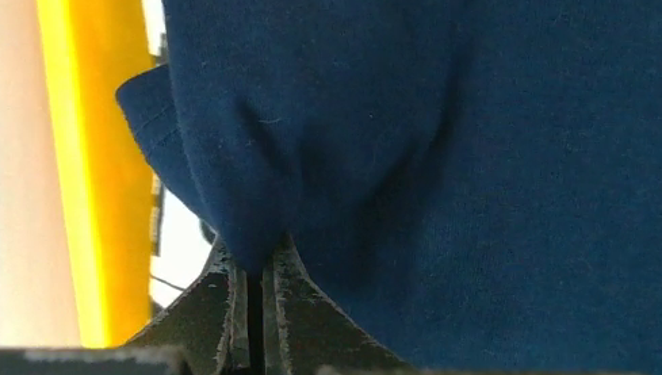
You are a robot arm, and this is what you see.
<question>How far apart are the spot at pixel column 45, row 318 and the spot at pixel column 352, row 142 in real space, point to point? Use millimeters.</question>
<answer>Looks like 149mm.</answer>
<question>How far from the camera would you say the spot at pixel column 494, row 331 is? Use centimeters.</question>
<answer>Around 14.7cm.</answer>
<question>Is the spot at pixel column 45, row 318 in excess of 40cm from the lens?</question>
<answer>no</answer>
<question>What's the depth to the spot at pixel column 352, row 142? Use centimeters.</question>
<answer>It's about 13.6cm away.</answer>
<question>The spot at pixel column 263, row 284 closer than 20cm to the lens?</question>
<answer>yes</answer>
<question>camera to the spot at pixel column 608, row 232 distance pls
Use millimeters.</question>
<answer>Somewhere near 137mm.</answer>
